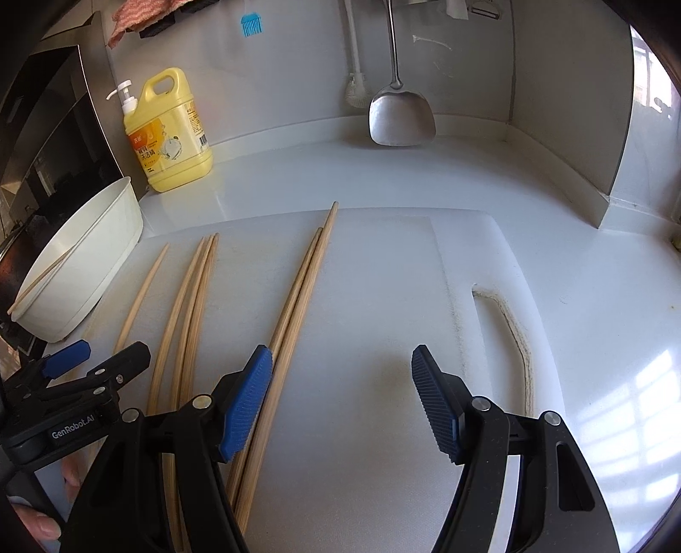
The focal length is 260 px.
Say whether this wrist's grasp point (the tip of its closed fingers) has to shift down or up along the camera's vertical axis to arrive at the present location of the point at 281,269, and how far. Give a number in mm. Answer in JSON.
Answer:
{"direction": "up", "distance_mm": 51}

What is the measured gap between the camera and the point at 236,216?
10.11 inches

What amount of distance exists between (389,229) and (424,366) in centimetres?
12.2

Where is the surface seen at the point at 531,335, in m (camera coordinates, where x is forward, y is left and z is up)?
(0.123, -0.111, -0.026)

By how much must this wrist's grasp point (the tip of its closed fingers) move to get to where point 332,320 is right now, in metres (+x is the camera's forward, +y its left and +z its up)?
(0.018, 0.007, 0.019)

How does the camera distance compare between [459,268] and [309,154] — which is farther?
[309,154]

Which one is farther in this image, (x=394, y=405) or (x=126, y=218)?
(x=126, y=218)

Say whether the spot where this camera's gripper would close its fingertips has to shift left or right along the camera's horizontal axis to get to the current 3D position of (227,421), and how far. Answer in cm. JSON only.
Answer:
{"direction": "left", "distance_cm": 3.7}

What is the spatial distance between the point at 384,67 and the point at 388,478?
47.9 cm

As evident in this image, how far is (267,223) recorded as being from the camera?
22.1cm

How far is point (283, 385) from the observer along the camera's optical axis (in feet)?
0.409

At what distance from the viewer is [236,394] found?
0.079m

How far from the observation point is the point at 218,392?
0.265 ft

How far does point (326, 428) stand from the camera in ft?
0.357

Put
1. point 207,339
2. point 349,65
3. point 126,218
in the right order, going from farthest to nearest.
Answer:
point 349,65 > point 126,218 > point 207,339

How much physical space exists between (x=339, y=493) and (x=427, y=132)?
39.7 centimetres

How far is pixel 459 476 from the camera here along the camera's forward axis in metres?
0.085

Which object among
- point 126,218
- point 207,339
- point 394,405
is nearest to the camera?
point 394,405

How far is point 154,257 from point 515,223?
1.188 ft

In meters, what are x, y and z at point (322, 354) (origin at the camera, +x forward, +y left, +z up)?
(0.134, 0.010, -0.034)

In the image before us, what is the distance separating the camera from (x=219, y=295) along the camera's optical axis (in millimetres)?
171

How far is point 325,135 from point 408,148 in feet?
0.480

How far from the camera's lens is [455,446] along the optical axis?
0.203 feet

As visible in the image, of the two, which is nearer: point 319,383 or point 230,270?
point 319,383

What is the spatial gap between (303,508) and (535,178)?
1.364ft

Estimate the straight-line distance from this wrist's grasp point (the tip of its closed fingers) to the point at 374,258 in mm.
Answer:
76

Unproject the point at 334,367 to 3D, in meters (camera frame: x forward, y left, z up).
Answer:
(0.128, 0.004, -0.039)
